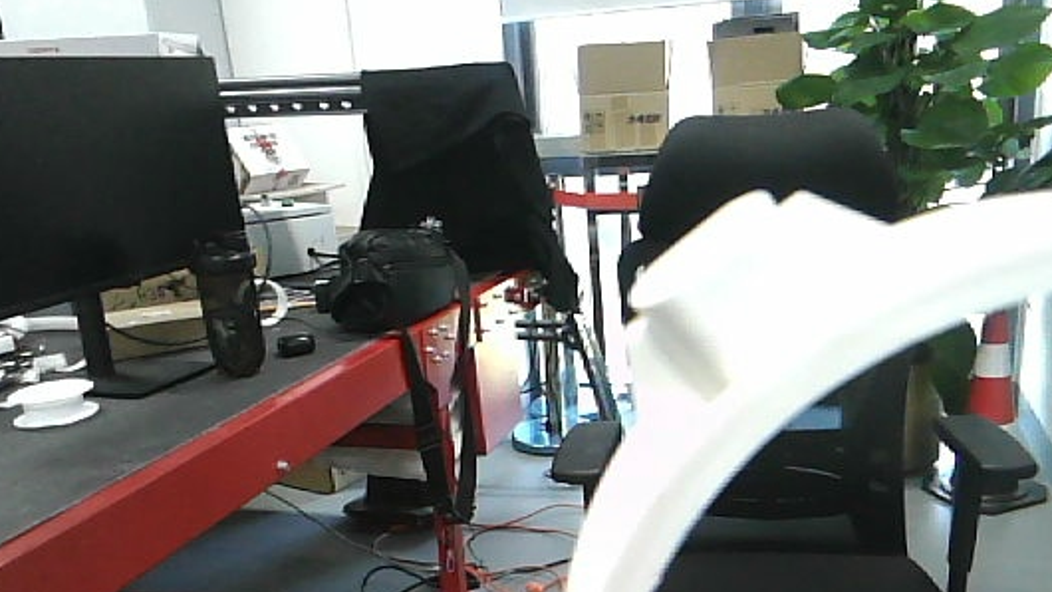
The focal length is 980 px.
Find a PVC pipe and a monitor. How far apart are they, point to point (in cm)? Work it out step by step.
PVC pipe: pixel (749, 306), depth ≈ 8.9 cm
Monitor: pixel (94, 187), depth ≈ 143.1 cm
Offset in the image plane ≈ 78.4 cm
Depth offset = 143.1 - 8.9 = 134.2 cm
Total distance = sqrt(offset in the image plane^2 + depth offset^2) = sqrt(78.4^2 + 134.2^2) = 155.4 cm
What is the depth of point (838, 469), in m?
1.684
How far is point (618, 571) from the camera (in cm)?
8.7
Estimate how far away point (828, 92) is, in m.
2.659
